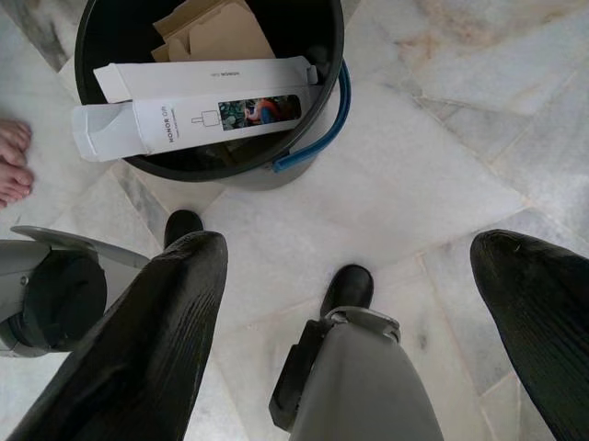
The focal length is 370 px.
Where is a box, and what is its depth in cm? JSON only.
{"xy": [198, 106], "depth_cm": 43.0}
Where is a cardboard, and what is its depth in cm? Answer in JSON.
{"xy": [214, 27], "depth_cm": 47.2}
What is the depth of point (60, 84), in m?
0.721
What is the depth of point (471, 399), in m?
0.581
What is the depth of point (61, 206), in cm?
70.8
